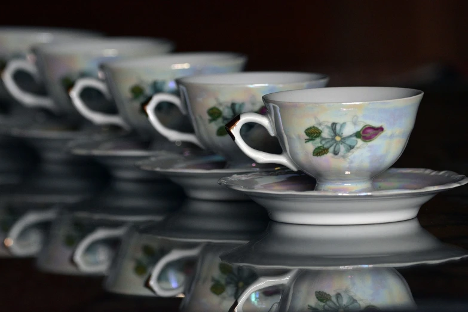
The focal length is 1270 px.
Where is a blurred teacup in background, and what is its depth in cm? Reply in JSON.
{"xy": [147, 85], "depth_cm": 81.3}
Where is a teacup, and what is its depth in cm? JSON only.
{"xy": [335, 133], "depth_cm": 63.9}
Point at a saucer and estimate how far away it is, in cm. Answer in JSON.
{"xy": [196, 174], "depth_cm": 71.1}
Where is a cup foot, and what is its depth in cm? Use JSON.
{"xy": [345, 186], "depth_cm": 66.0}
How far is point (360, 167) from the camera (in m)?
0.649
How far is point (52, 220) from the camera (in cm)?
72.3
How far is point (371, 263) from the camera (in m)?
0.587
